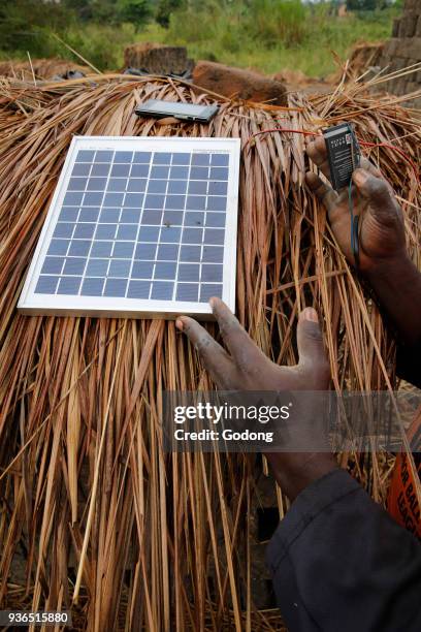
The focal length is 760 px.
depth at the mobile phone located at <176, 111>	133 centimetres.
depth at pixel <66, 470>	106 centimetres.
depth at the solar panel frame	116 centimetres.
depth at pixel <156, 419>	106 centimetres.
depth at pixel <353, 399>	111 centimetres.
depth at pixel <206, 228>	116 centimetres.
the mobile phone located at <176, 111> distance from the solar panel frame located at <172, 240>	30 centimetres.
